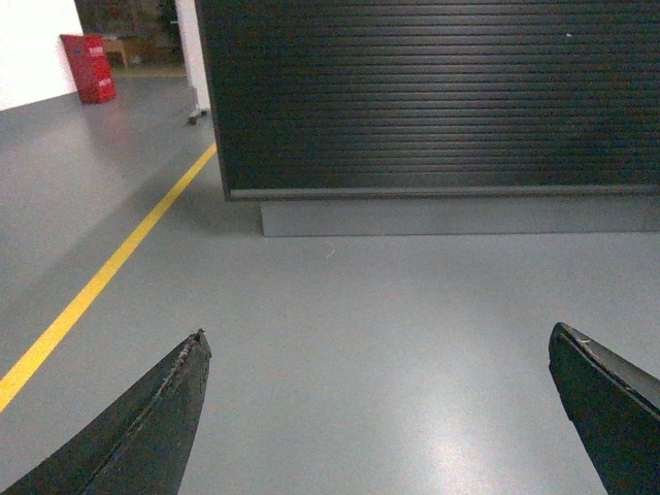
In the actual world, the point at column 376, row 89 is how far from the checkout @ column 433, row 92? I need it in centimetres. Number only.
15
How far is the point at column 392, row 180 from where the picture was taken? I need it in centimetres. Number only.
118
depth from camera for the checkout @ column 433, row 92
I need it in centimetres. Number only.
106
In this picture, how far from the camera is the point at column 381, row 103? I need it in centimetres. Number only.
108
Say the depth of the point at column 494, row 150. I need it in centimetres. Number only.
114
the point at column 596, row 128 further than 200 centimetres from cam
no
